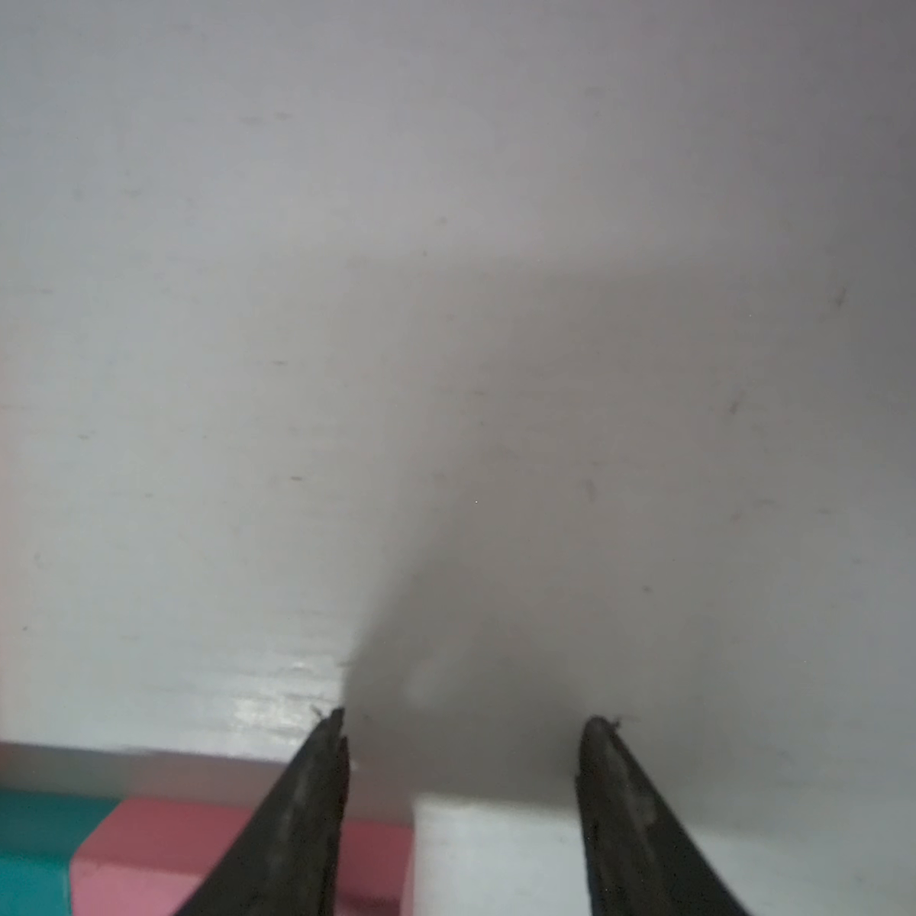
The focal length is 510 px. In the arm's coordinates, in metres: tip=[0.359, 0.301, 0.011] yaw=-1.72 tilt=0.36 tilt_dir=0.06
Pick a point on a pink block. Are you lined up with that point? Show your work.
Pink block: pixel (159, 844)
Spot straight below the gripper: (474, 735)
Gap right in the picture ~ -0.056 m
Gap up in the picture ~ -0.016 m
Picture right, in the arm's axes = (cos(yaw), sin(yaw)) = (cos(-1.72), sin(-1.72)) = (-0.149, -0.989)
Picture up, in the arm's axes = (-sin(yaw), cos(yaw)) = (0.989, -0.149)
Move = gap right * picture right + gap up * picture up = -0.056 * (-0.149, -0.989) + (-0.016) * (0.989, -0.149) = (-0.007, 0.058) m
New position = tip + move = (0.359, 0.301) + (-0.007, 0.058) = (0.352, 0.359) m
Distance to move = sqrt((-0.007)**2 + 0.058**2) = 0.058 m
Lined up (within 0.02 m)? 0.058 >= 0.02, so no
